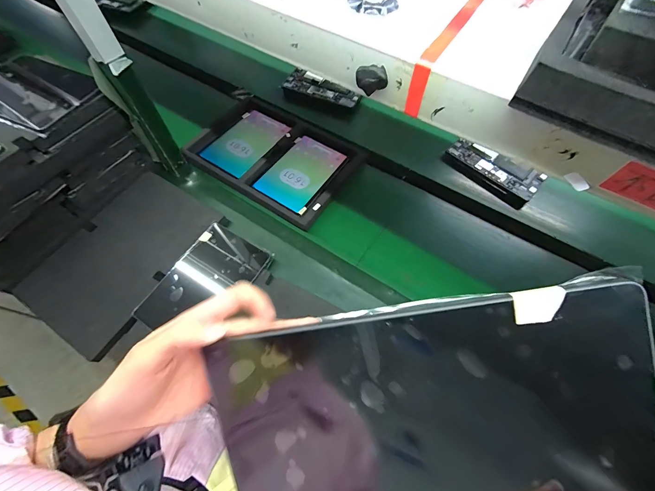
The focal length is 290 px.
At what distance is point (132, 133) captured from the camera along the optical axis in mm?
693

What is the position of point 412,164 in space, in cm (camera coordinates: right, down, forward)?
(27.2, -25.6, 90.9)

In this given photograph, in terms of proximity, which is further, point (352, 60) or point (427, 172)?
point (427, 172)

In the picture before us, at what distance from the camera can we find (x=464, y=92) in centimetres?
24.4

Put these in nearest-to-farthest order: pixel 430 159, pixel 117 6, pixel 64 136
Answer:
1. pixel 64 136
2. pixel 430 159
3. pixel 117 6

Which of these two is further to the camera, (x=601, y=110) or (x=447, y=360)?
(x=601, y=110)

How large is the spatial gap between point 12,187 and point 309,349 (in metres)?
0.721

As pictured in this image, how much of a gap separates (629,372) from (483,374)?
0.069 metres

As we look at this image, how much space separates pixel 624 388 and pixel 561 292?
2.36 inches

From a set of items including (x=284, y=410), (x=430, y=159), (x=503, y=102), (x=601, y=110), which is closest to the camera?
(x=601, y=110)

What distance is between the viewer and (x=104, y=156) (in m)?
0.669

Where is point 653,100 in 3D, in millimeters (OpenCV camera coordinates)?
(201, -89, 177)

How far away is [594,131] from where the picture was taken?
203 millimetres

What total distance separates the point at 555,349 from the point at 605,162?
17.3 cm

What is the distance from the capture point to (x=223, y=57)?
134.5cm

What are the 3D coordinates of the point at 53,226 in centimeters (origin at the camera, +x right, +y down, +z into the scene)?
(-63.0, -4.4, 65.3)

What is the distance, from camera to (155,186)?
742mm

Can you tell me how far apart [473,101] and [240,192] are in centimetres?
61.1

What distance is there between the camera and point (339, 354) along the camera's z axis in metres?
0.175

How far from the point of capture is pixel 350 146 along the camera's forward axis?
2.680ft

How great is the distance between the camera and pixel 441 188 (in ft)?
2.543

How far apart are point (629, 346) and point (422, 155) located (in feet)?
2.710
